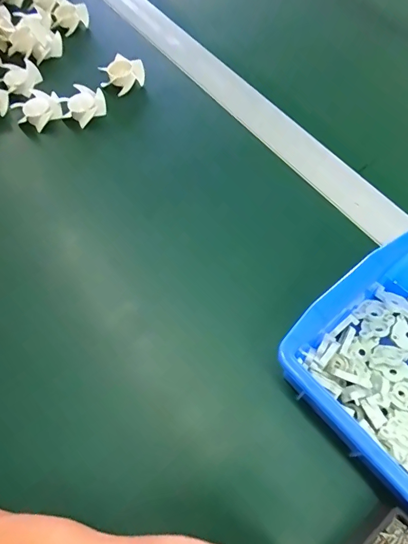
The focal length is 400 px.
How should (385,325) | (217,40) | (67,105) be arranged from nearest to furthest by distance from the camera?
(385,325)
(67,105)
(217,40)

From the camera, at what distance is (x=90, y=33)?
1.504 ft

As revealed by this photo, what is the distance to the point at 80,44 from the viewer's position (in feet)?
1.470

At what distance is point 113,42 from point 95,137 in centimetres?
11.8

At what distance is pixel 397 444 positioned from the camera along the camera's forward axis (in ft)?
0.776

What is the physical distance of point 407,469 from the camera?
0.758ft

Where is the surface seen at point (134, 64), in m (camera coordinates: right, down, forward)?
(-0.071, -0.213, 0.411)

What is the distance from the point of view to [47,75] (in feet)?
1.430

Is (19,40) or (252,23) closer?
(19,40)

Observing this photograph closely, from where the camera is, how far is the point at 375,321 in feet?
0.954

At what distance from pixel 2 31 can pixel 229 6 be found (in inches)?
39.82

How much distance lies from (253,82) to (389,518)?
142.9 cm

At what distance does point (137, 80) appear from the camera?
40.9 centimetres

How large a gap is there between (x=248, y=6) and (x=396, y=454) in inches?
52.14

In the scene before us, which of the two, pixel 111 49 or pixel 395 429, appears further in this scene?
pixel 111 49

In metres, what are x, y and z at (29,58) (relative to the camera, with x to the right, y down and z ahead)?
(-0.183, -0.223, 0.420)

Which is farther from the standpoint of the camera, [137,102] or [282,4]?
[282,4]

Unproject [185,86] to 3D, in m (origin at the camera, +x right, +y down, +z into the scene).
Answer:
(-0.020, -0.198, 0.427)

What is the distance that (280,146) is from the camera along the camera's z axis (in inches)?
16.74

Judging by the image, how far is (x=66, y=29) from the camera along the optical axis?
44.6 cm

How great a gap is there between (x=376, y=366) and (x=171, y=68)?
0.351m

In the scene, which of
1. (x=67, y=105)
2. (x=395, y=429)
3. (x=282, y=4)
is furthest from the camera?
(x=282, y=4)

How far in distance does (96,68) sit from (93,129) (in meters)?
0.075
